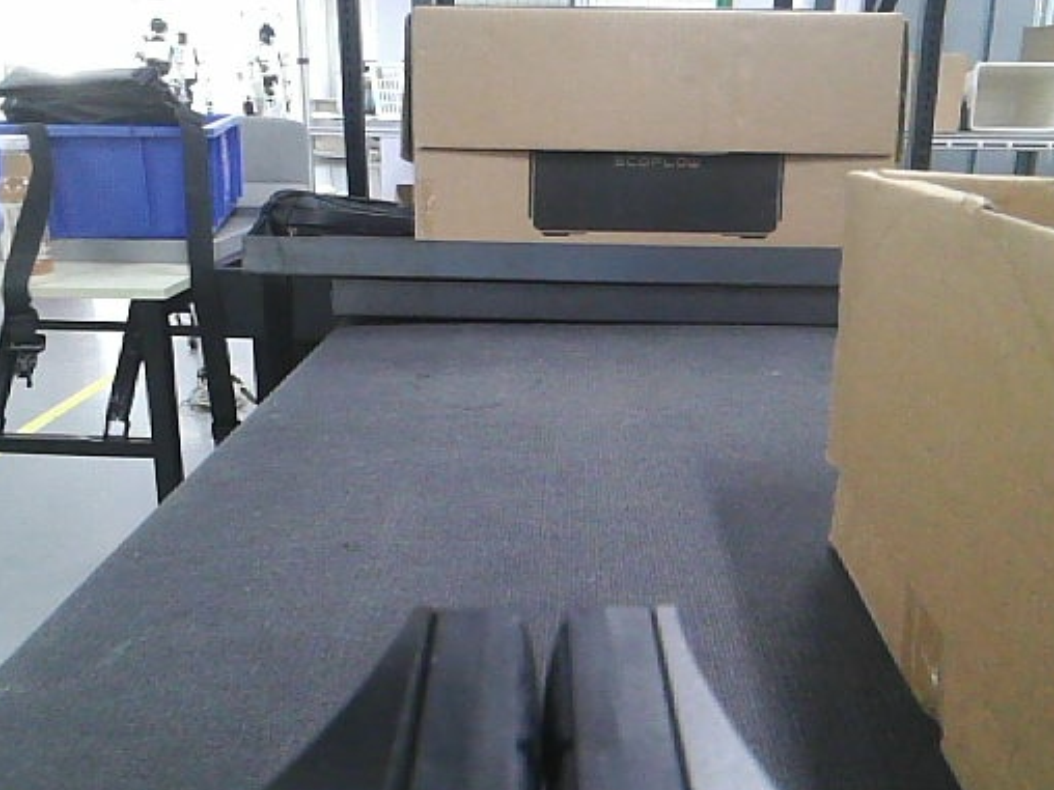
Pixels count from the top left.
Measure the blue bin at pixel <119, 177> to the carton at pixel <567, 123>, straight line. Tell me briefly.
It comes to 2.7 ft.
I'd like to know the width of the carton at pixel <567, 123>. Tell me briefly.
It measures about 0.7 ft.
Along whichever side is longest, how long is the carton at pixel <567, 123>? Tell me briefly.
around 1.5 ft
